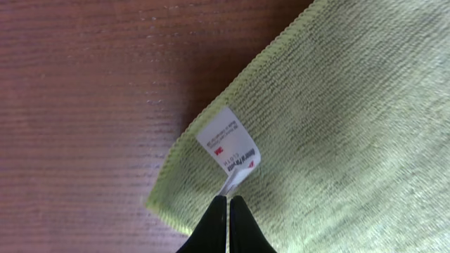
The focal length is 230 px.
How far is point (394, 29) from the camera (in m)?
0.091
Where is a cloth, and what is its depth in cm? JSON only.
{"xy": [336, 99], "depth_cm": 9.7}
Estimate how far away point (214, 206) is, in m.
0.080
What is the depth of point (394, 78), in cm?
9.4
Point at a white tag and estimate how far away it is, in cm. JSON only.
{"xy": [223, 138], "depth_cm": 9.9}
